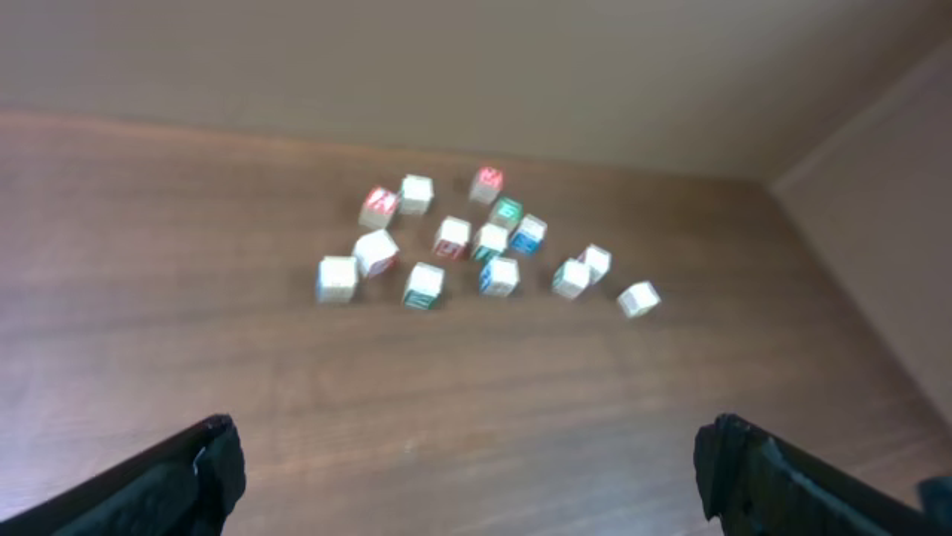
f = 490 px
The gripper needs to line up with the red-lettered cube near column 378, row 209; what side-to-side move does that take? No need to be exact. Answer in a sentence.
Lining my fingers up with the red-lettered cube near column 378, row 209 takes a sideways move of 11 cm left.
How far to go forward till I'm level with the red-lettered cube near column 378, row 209? No need to be exact. Answer in a sentence.
The gripper's remaining advance to be level with the red-lettered cube near column 378, row 209 is 42 cm.
